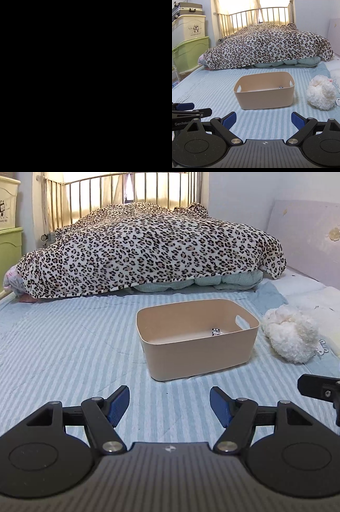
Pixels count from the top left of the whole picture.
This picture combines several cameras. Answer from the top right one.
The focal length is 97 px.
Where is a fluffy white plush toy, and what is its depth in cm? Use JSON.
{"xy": [321, 93], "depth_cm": 41.4}
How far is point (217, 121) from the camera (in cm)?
8.1
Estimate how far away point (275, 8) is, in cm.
152.9
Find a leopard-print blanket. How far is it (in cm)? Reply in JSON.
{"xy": [269, 45], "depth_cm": 82.4}
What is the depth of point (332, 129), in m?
0.07
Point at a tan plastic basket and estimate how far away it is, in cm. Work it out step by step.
Location: (265, 99)
Endpoints: (234, 93), (294, 88)
Size in pixels = sqrt((294 - 234)^2 + (93 - 88)^2) = 60 px
Actual size ≈ 27.4 cm
Depth = focal length * actual size / size in pixels = 97 * 27.4 / 60 = 44.3 cm
